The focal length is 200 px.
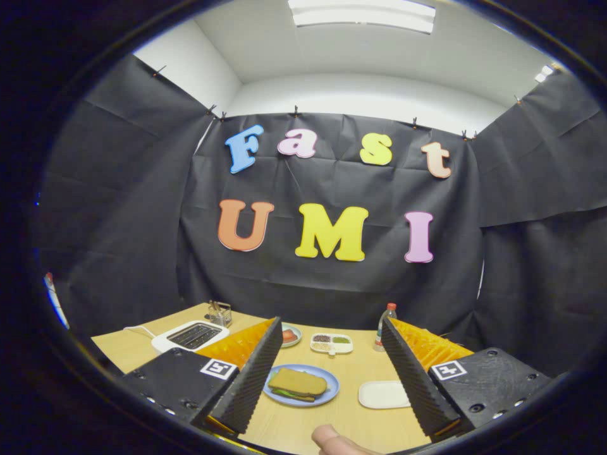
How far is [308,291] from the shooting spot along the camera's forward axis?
99.3 centimetres

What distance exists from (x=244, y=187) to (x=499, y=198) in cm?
142.8

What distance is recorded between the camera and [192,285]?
1.058 metres

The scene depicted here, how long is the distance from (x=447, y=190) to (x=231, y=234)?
1250mm

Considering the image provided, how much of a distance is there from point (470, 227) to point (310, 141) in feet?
3.569

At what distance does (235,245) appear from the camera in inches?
42.54

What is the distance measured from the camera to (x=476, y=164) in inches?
33.85

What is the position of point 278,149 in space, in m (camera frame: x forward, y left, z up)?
(1.141, 0.167, 0.534)

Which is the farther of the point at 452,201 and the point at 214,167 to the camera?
the point at 214,167

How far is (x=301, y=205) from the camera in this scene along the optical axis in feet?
3.526

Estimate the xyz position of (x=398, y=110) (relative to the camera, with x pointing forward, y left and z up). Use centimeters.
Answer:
(109.0, -61.3, 96.9)

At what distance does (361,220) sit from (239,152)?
882mm

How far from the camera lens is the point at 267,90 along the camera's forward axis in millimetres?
1327

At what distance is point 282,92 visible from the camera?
128.7 centimetres

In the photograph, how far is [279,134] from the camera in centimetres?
116.5

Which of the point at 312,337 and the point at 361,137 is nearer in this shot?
the point at 312,337

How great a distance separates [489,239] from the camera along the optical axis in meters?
0.745

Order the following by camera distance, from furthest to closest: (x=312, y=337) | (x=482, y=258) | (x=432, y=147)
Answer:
1. (x=432, y=147)
2. (x=482, y=258)
3. (x=312, y=337)

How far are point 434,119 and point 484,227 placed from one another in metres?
0.936

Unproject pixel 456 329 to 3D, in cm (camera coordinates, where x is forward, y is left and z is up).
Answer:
(75.5, -82.3, -67.2)

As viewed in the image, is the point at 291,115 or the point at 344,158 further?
the point at 291,115

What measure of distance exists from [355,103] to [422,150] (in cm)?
62.9

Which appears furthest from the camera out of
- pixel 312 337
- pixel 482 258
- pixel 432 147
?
pixel 432 147
